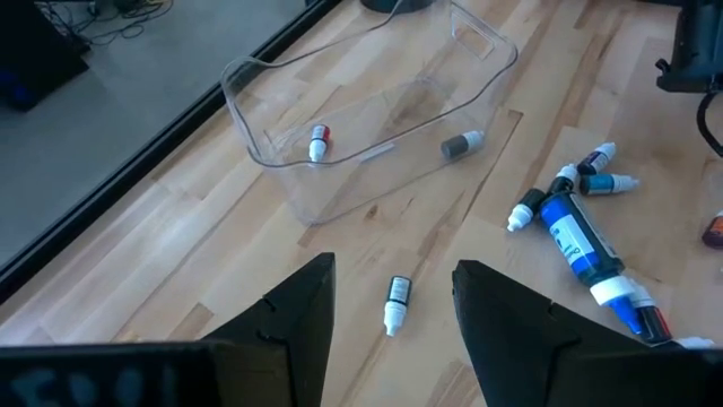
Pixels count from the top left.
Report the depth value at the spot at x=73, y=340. 33.8 cm.
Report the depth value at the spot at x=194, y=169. 44.2 cm.
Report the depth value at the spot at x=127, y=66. 226.2 cm.
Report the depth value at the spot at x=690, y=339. 26.1 cm.
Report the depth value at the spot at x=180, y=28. 244.0 cm.
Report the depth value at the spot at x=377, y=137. 43.1 cm.
